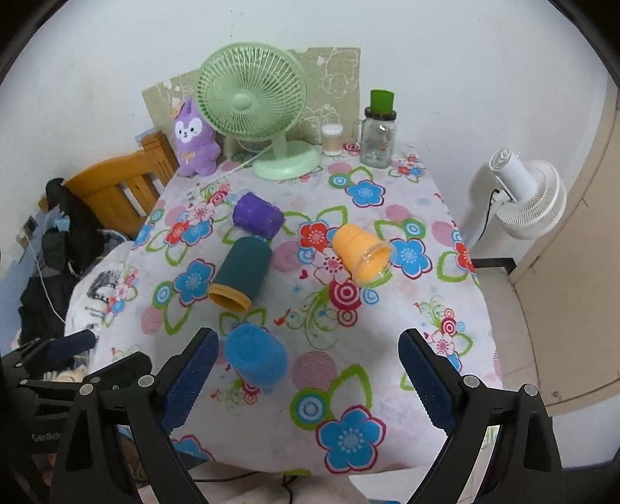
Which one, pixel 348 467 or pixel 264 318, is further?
pixel 264 318

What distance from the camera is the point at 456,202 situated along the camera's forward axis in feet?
2.520

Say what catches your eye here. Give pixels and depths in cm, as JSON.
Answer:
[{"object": "blue cup", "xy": [257, 359], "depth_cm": 23.1}]

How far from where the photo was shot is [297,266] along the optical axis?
0.389 m

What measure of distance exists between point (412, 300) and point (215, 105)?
48.0 cm

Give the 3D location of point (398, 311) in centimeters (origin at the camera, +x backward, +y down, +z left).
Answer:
(-32.8, 6.8, -13.2)

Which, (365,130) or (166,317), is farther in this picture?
(365,130)

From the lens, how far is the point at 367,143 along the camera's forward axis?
0.483 meters

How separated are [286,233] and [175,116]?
1.531 ft

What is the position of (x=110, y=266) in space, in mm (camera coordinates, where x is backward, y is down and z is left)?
(-572, 4, 633)

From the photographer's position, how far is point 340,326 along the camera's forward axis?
325 millimetres

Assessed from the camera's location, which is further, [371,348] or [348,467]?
[371,348]

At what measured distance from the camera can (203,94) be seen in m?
0.328

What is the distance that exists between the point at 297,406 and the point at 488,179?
3.058ft

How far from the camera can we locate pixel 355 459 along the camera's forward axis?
0.218m

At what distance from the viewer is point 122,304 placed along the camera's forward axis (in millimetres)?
370

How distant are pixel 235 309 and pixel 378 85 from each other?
2.018 ft

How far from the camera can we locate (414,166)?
1.740ft
